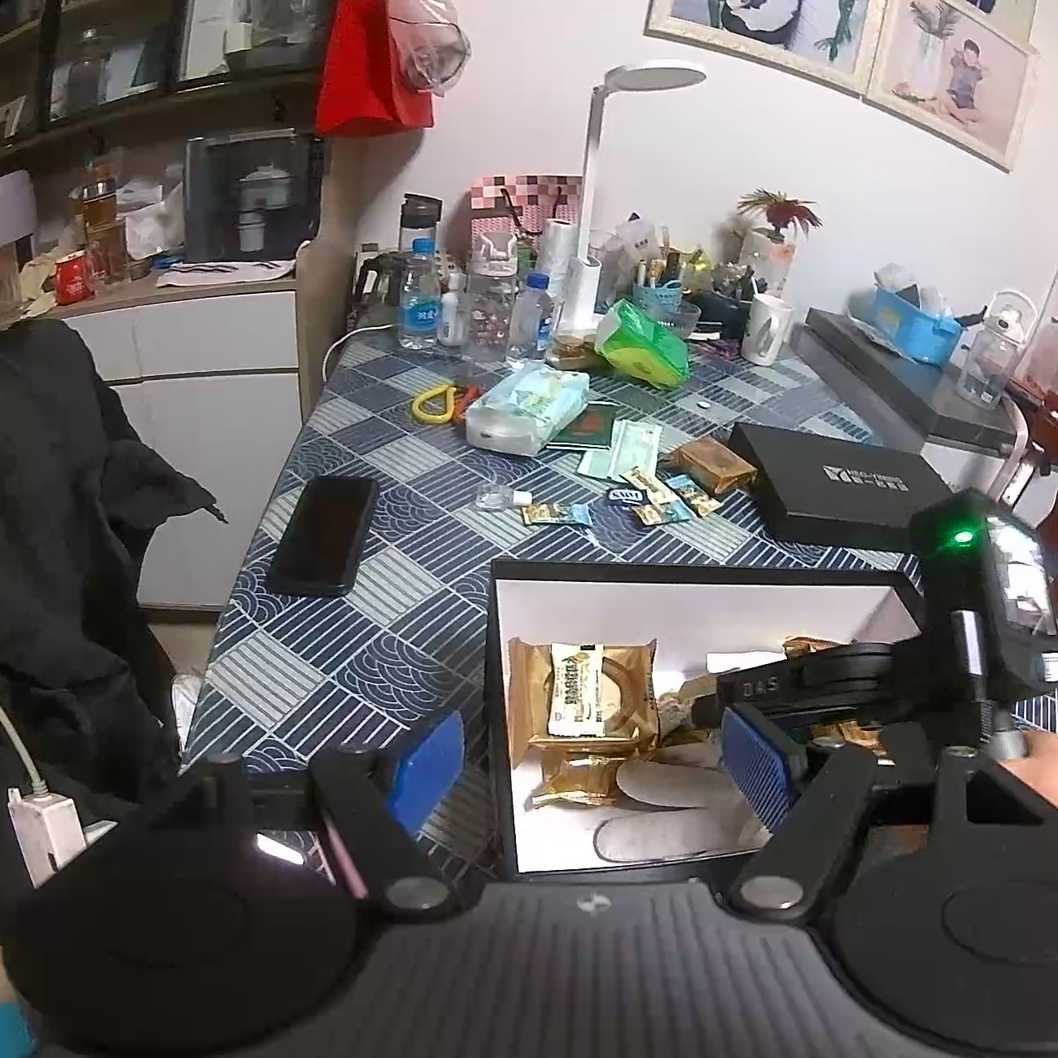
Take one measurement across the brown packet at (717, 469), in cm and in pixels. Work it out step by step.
Actual size ≈ 8.3 cm
Edge pixels: (682, 445), (741, 485)
Apparent size = √((741 - 682)² + (485 - 445)²) = 71 px
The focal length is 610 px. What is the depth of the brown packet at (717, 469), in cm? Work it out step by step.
Distance from the camera = focal length · actual size / apparent size = 610 · 8.3 / 71 = 71.3 cm
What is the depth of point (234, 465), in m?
0.967
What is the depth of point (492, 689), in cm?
30.9
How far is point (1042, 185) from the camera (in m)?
1.085
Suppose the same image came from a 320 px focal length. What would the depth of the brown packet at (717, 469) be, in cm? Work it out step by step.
Distance from the camera = focal length · actual size / apparent size = 320 · 8.3 / 71 = 37.4 cm
